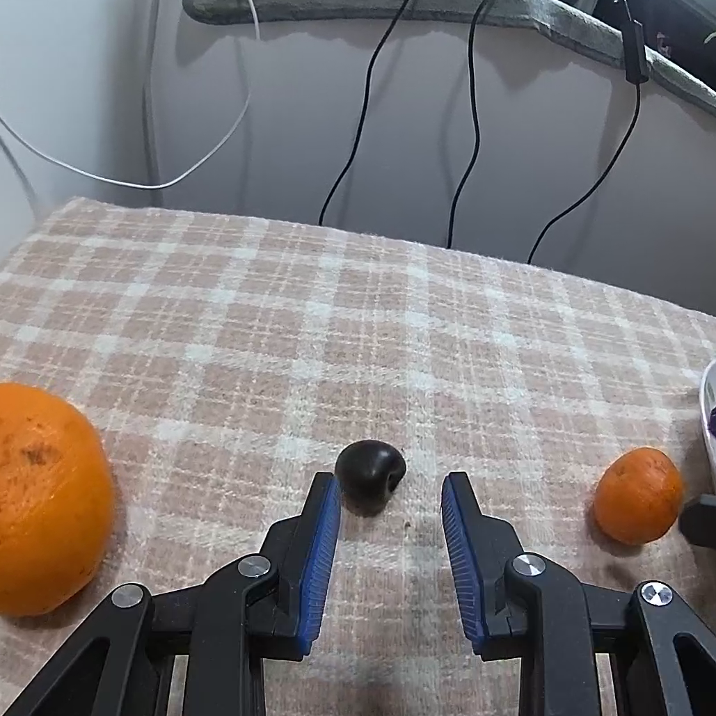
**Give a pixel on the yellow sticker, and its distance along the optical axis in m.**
I'd need a view that shows the yellow sticker, and this one doesn't.

**At which pixel can you see a checked cloth, and how far away, in m?**
(288, 330), 0.190 meters

**Give the pixel coordinates of a small mandarin.**
(637, 494)

